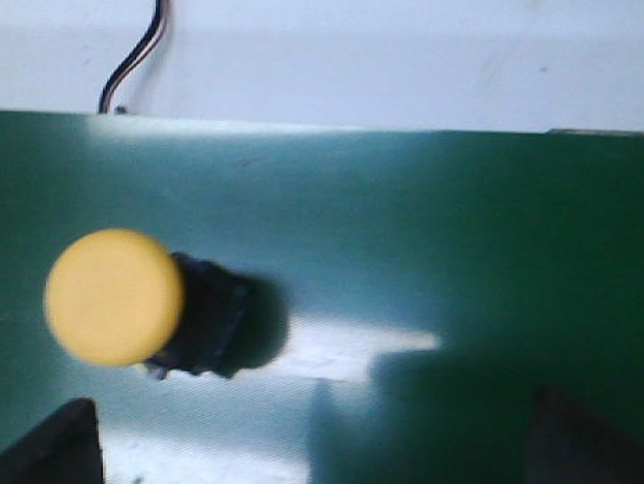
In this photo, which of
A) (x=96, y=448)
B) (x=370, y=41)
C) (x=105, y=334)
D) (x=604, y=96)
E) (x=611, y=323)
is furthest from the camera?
(x=370, y=41)

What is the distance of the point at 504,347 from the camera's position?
0.236 m

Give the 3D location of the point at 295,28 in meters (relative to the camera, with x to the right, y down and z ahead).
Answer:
(-0.013, -0.106, 0.343)

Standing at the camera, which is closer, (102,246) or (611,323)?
(102,246)

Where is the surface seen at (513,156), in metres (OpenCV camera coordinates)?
(0.068, -0.030, 0.246)

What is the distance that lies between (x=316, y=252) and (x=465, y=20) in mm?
151

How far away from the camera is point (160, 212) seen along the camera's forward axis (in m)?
0.262

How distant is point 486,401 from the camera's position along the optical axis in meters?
0.233

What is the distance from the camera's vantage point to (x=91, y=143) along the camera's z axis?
0.272 m

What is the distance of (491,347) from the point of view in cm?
23.6

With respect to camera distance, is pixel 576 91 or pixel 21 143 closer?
pixel 21 143

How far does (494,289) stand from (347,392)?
6.3 centimetres

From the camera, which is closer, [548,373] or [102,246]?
[102,246]

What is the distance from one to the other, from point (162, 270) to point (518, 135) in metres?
0.139

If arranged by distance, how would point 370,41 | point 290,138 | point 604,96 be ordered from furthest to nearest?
point 370,41 → point 604,96 → point 290,138

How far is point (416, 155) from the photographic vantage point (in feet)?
0.826

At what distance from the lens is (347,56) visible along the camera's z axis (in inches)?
13.20

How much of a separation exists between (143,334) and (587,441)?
0.374 feet

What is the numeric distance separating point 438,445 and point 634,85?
188mm

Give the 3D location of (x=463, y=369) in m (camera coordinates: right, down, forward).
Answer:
(0.049, 0.044, 0.236)

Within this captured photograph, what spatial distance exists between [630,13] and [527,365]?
183mm

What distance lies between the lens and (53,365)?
258 mm

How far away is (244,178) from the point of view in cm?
26.0
